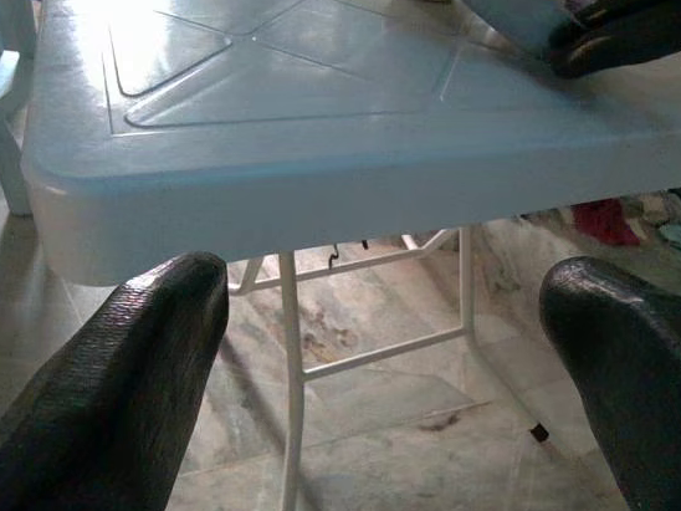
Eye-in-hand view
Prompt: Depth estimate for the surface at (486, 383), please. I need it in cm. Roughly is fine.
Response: 98 cm.

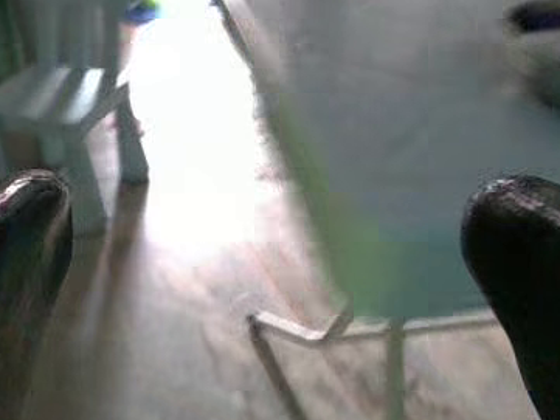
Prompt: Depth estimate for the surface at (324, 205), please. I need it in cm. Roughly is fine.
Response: 25 cm.

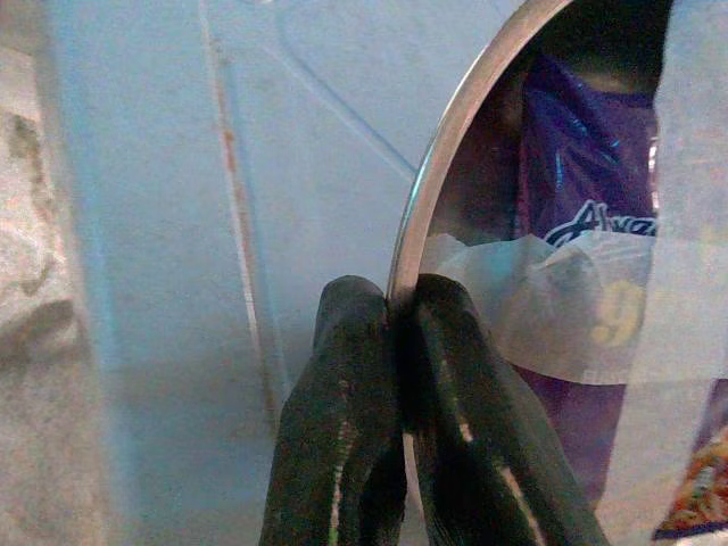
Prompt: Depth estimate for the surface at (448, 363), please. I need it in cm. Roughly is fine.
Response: 7 cm.

